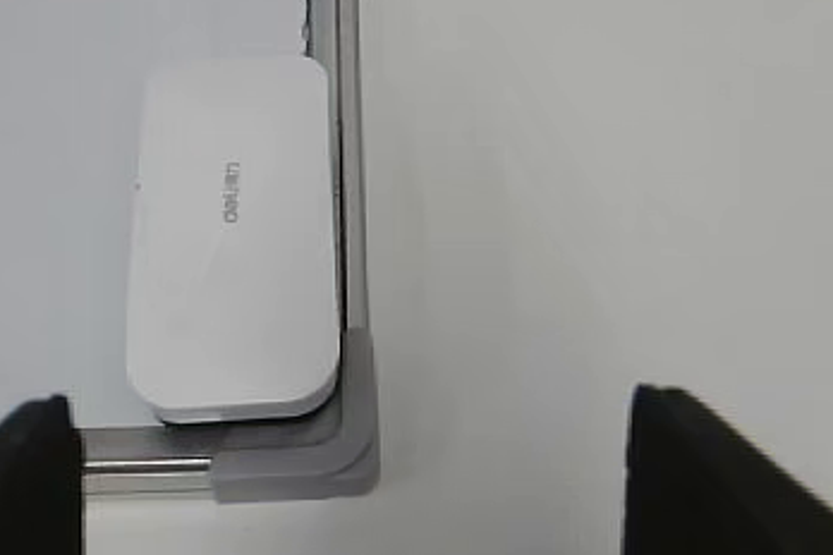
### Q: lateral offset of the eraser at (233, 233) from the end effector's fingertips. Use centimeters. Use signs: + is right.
-3.3

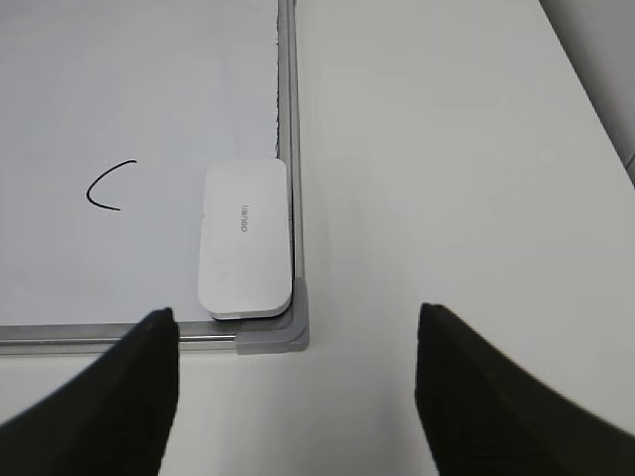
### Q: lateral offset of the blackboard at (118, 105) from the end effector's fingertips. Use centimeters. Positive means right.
-16.2

